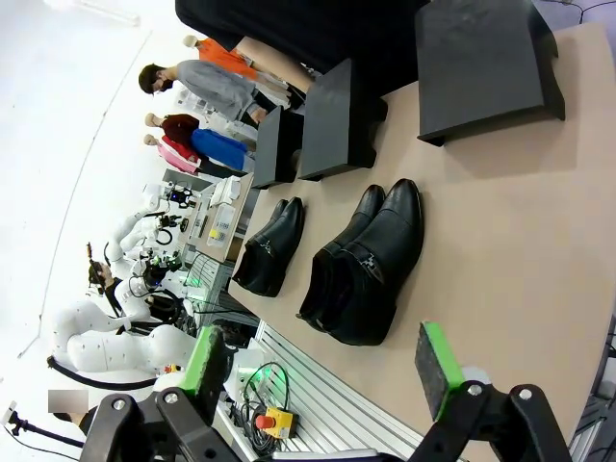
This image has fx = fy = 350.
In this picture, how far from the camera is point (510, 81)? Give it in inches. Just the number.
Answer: 13.8
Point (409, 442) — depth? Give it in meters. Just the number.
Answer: 0.544
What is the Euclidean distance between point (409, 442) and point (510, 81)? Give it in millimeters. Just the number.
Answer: 604
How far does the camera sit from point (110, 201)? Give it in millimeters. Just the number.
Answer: 4599
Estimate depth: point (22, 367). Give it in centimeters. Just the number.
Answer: 306.5
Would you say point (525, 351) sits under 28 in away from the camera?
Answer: Yes.
